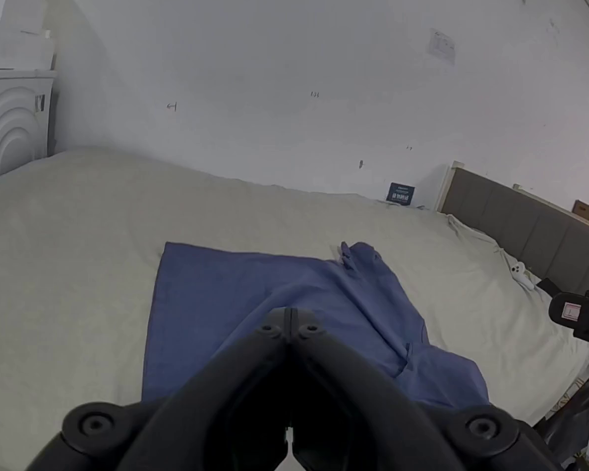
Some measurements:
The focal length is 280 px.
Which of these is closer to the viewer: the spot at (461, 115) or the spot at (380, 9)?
The spot at (380, 9)

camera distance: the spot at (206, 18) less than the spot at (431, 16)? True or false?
True

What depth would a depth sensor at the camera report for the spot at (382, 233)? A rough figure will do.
Approximately 102 cm

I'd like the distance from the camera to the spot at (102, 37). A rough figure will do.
Approximately 87 cm

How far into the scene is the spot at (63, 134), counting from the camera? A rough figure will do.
Approximately 103 cm

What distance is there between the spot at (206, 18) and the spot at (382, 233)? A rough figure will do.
Approximately 120 cm

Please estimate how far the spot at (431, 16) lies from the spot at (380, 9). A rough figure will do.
Approximately 35 cm

